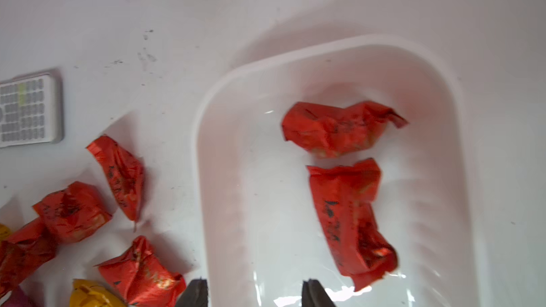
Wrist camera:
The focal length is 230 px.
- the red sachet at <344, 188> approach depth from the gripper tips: 82 millimeters
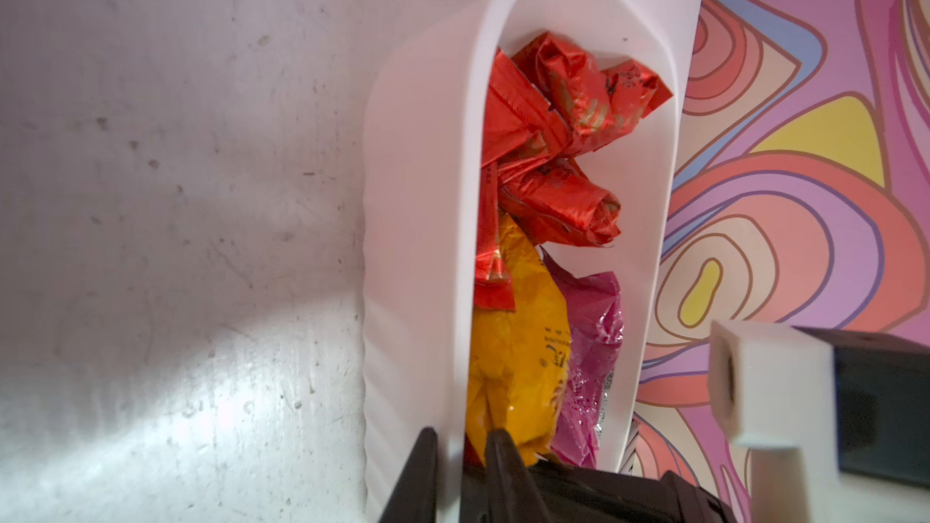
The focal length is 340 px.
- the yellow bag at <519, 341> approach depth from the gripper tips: 48 millimeters
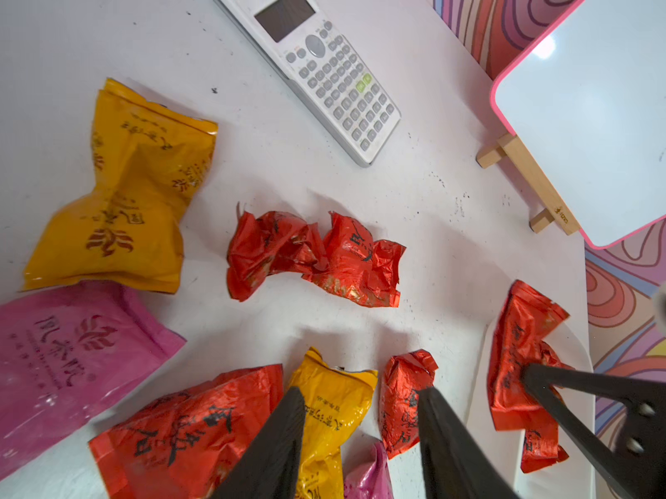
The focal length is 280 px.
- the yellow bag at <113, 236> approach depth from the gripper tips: 48 millimeters
